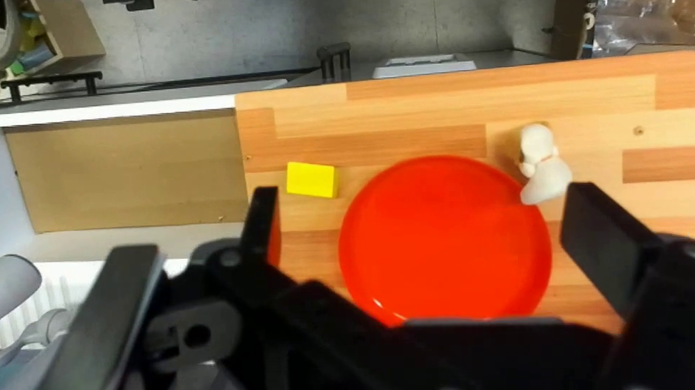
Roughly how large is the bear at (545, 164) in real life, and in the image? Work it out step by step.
Actual size ~ 6.2 cm
Edges: (545, 125), (546, 201)
Size in pixels = sqrt((546 - 545)**2 + (201 - 125)**2) = 76 px
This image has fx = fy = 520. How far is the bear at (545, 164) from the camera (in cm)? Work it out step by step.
Depth = focal length * actual size / size in pixels = 520 * 6.2 / 76 = 42.4 cm
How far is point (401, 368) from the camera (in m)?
0.07
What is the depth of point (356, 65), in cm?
98.6
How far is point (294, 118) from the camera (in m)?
0.48
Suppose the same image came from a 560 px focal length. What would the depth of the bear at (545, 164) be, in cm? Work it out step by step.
Depth = focal length * actual size / size in pixels = 560 * 6.2 / 76 = 45.7 cm
